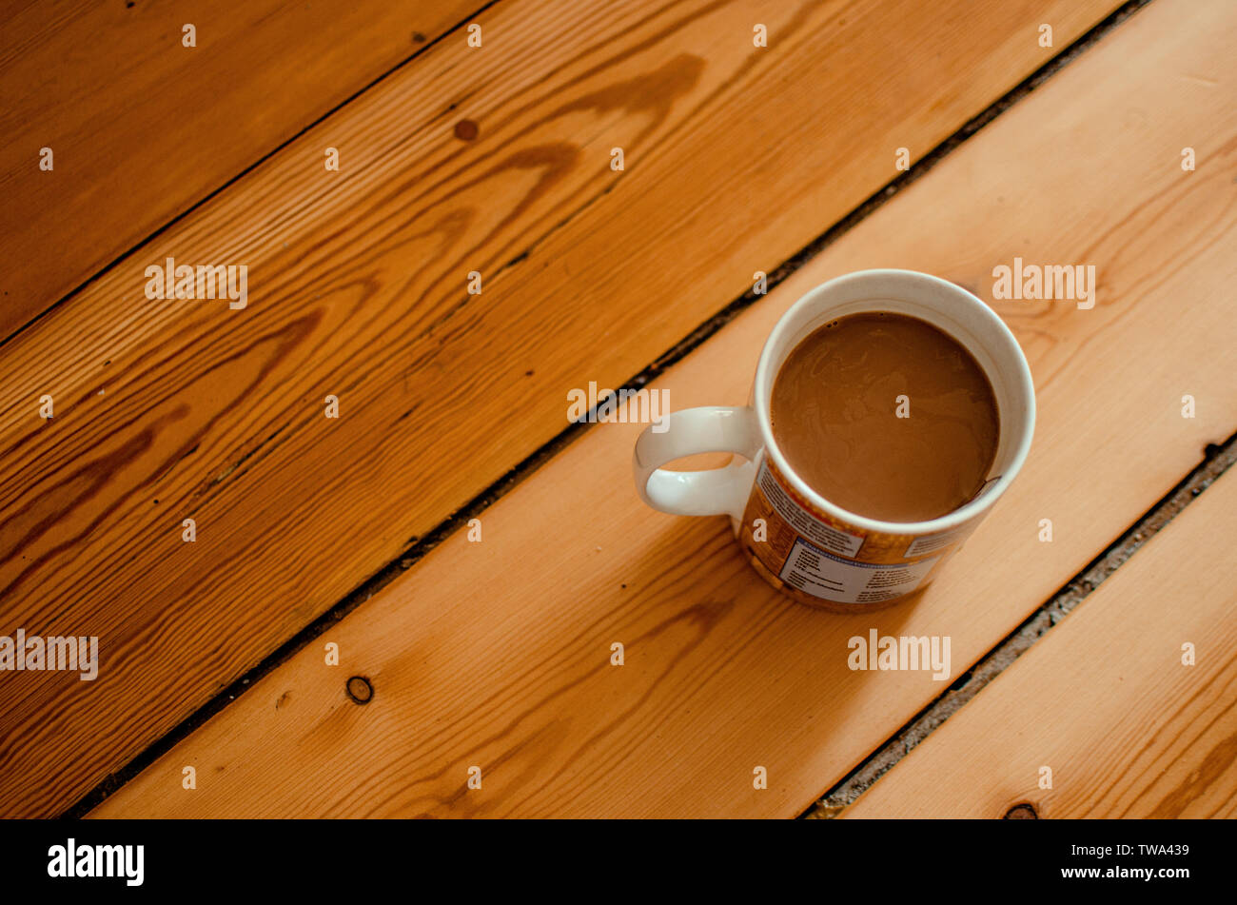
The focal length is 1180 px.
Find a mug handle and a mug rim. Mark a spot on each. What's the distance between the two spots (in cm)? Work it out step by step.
Mug handle: pixel (692, 442), depth ≈ 34.4 cm
Mug rim: pixel (873, 521), depth ≈ 32.2 cm
Gap across the image ≈ 5.3 cm
Depth gap = 34.4 − 32.2 = 2.2 cm
Straight-line distance = √(gap across the image² + depth gap²) = √(5.3² + 2.2²) = 5.7 cm
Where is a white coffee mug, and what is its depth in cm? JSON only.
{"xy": [803, 515], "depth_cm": 33.8}
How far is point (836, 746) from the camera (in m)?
0.396
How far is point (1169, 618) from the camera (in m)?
0.400
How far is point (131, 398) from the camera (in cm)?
43.2
